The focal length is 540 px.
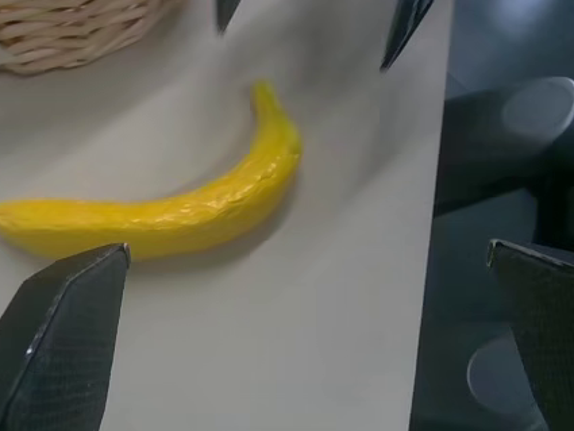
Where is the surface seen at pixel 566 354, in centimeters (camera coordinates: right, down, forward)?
(4.1, 2.0, 8.1)

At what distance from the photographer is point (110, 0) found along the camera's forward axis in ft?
0.786

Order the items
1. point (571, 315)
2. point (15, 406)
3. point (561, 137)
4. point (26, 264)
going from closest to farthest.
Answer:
point (15, 406) → point (571, 315) → point (26, 264) → point (561, 137)

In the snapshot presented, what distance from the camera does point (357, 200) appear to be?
0.273m

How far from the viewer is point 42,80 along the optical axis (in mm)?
277

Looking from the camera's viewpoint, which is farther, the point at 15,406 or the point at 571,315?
the point at 571,315

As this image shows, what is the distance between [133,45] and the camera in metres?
0.290

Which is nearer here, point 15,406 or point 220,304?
point 15,406

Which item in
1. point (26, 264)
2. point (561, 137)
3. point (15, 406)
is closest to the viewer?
point (15, 406)

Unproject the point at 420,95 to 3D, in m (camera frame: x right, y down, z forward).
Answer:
(0.074, -0.068, 0.306)

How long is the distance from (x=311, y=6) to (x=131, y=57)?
0.110 metres

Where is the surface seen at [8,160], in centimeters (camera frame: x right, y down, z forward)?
(-13.7, -2.7, 25.3)

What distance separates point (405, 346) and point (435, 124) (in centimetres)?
12.5

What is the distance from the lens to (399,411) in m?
0.235

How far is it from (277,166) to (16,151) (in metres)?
0.131

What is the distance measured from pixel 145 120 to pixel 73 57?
0.155 feet

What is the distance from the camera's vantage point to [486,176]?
50.8 centimetres

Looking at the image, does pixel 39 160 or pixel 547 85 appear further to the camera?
pixel 547 85

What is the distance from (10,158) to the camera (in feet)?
0.833

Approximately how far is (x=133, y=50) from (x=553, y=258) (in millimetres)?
257

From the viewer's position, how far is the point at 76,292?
0.072 metres

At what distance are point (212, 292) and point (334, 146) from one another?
0.101m

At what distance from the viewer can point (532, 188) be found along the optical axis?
0.508 meters
